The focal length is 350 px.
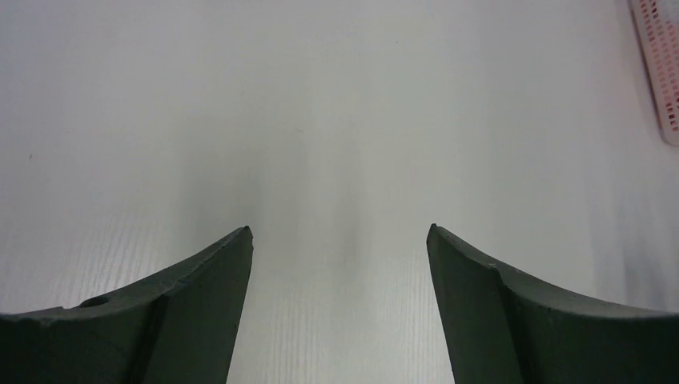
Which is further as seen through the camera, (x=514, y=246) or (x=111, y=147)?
(x=514, y=246)

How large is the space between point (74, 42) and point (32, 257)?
0.469ft

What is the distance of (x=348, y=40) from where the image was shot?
0.328 meters

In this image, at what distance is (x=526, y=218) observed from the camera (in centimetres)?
38.2

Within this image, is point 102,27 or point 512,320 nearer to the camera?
point 512,320

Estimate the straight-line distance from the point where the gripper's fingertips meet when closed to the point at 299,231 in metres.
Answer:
0.127

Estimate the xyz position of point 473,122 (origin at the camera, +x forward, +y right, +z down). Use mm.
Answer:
(376, 139, -77)

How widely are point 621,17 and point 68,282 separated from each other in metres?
0.812

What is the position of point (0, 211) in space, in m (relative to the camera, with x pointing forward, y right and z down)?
(0.199, -0.199, 0.010)

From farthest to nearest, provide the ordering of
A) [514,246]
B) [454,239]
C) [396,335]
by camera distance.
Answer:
[514,246] > [396,335] > [454,239]

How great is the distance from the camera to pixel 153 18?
0.257 meters

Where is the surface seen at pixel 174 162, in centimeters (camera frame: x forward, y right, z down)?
(24.3, -12.0, -2.2)

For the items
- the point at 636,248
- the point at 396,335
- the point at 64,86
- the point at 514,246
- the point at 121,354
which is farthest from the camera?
the point at 636,248

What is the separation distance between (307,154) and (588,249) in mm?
365

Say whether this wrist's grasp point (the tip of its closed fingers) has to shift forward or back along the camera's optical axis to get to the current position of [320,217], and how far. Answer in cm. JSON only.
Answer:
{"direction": "forward", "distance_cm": 13.2}

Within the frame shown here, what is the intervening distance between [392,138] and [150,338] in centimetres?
28.2

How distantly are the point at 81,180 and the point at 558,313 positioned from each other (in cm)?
26.0

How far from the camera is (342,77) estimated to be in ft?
1.038

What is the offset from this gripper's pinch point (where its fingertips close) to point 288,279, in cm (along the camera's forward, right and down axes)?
(11.1, -4.1, 4.6)

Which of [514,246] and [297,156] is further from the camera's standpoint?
[514,246]

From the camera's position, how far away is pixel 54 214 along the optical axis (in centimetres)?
20.9

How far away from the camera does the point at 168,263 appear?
22.9cm

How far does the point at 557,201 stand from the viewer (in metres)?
0.410

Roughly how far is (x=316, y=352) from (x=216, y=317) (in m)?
0.175

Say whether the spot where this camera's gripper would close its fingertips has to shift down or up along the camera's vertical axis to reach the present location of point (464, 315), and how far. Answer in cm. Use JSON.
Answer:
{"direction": "down", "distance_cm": 1.9}

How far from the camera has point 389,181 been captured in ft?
1.036

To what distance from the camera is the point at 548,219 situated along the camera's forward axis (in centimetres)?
39.6
